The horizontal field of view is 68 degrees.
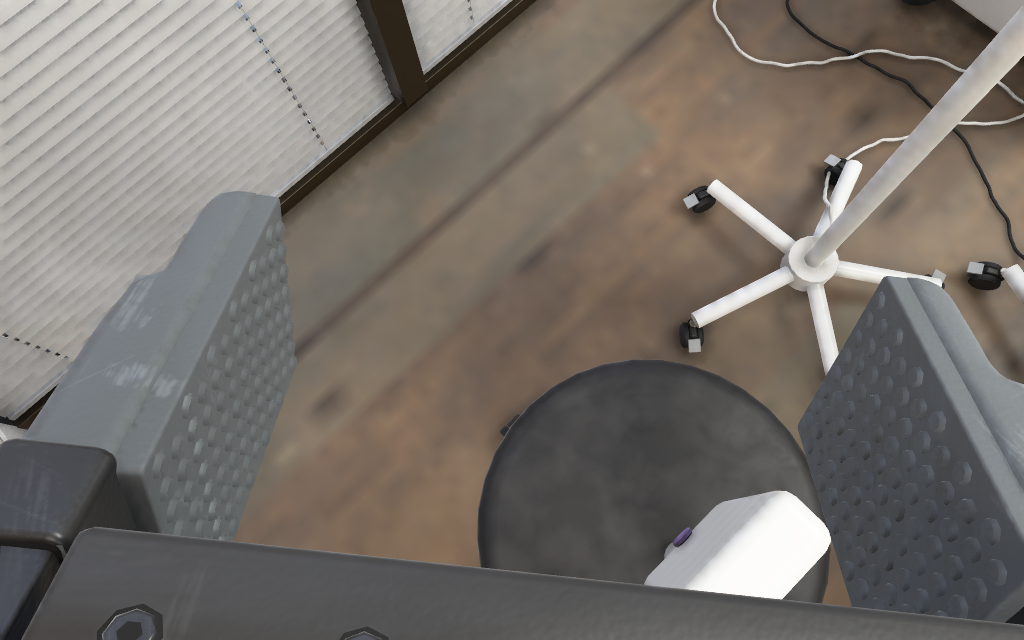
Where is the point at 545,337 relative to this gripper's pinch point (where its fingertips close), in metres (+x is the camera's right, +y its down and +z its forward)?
(0.049, 0.030, 1.200)

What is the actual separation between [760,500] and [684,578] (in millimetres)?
65

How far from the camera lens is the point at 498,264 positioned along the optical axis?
1.373 meters

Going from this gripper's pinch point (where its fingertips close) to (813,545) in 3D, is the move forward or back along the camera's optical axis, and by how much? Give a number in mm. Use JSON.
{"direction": "forward", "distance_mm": 298}

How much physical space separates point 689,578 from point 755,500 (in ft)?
0.223

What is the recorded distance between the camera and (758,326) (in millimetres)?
1314

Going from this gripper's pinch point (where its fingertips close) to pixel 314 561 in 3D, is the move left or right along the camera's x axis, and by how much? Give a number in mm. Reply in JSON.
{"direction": "left", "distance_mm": 26}

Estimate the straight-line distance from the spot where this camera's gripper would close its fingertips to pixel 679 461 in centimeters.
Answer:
61.4

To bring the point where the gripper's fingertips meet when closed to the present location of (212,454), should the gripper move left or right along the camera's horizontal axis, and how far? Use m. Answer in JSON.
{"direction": "left", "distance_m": 0.049}

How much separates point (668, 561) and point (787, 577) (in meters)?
0.141

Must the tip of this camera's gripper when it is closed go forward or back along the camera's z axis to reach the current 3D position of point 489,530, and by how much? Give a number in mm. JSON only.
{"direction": "forward", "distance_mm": 576}

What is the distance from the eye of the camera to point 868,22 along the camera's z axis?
1464mm

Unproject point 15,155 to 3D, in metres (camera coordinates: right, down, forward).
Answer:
(-0.610, -0.202, 0.933)

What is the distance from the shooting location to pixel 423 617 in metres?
0.062

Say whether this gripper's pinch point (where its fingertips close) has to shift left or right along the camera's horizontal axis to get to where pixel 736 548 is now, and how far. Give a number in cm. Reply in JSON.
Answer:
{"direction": "right", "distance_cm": 11.8}

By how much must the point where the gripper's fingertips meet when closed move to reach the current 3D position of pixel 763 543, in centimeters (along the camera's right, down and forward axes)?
(13.3, 12.6, 30.0)

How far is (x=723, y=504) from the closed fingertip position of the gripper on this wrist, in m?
0.480

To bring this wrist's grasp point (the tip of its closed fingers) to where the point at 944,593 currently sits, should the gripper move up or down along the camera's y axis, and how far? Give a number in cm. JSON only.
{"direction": "down", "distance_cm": 3.4}

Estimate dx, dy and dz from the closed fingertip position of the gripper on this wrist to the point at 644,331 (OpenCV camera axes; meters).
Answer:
(0.221, 0.019, 1.192)

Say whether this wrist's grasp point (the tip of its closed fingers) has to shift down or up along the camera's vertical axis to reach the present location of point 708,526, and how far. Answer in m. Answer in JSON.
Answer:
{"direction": "down", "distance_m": 0.146}
